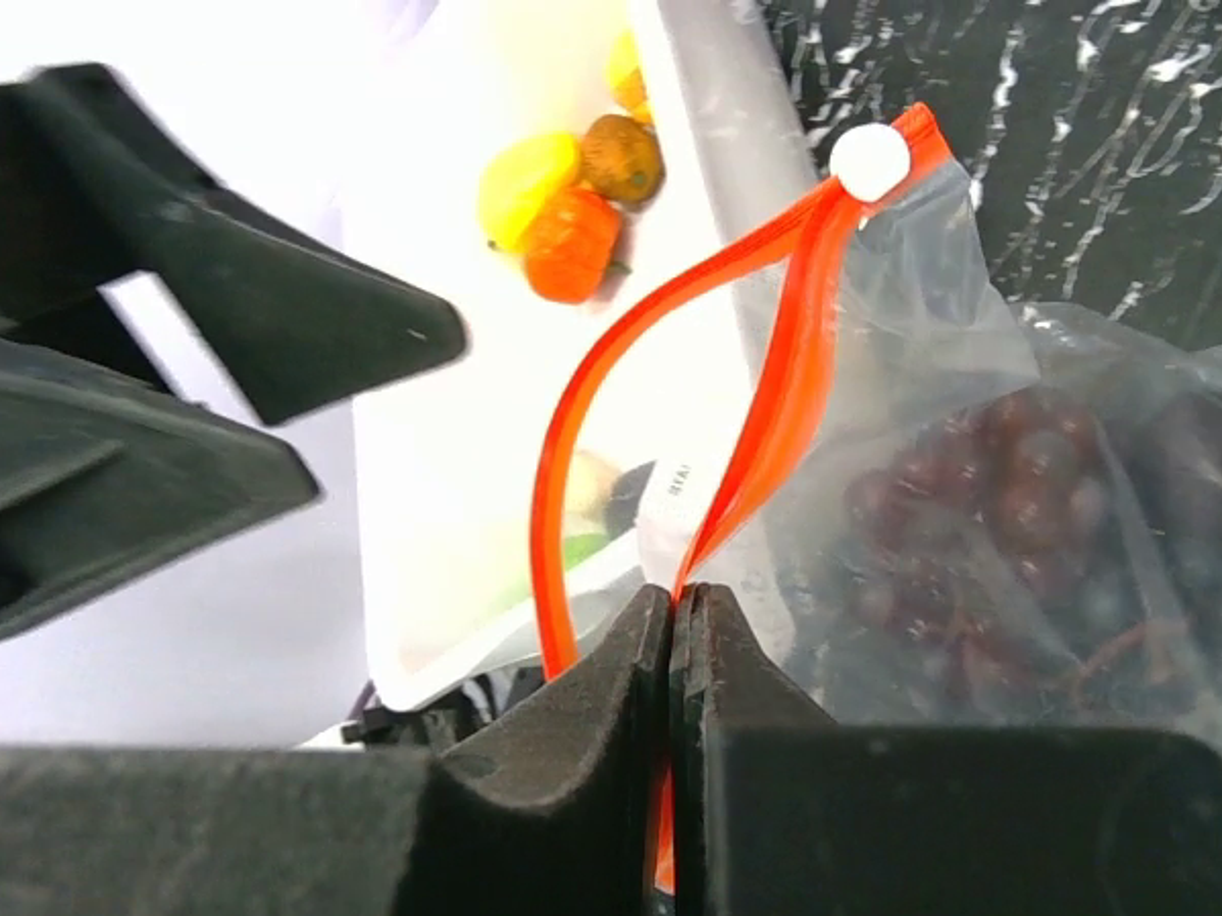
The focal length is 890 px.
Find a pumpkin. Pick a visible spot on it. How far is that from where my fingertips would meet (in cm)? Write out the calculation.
Where the fingertips would meet: pixel (676, 600), depth ≈ 14.9 cm
Pumpkin: pixel (576, 225), depth ≈ 58.3 cm
Forward = object depth - fingertip depth = 58.3 - 14.9 = 43.4 cm
Right of the fingertips ≈ -9.0 cm
Down from the fingertips ≈ -19.7 cm
Distance = sqrt(forward^2 + right^2 + down^2) = sqrt(43.4^2 + (-9.0)^2 + (-19.7)^2) = 48.5 cm
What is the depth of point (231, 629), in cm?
73.3
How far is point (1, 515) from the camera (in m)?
0.171
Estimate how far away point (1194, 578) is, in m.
0.321
